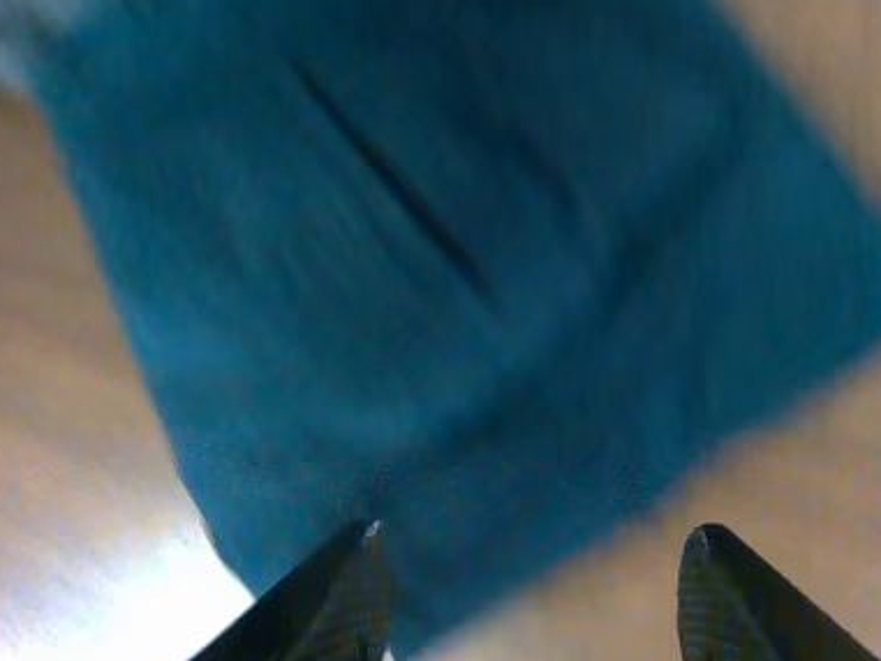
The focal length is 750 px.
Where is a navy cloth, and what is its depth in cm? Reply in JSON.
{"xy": [500, 253], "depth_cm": 27.2}
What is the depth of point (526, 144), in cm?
27.9
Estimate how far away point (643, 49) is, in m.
0.274
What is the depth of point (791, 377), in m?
0.238
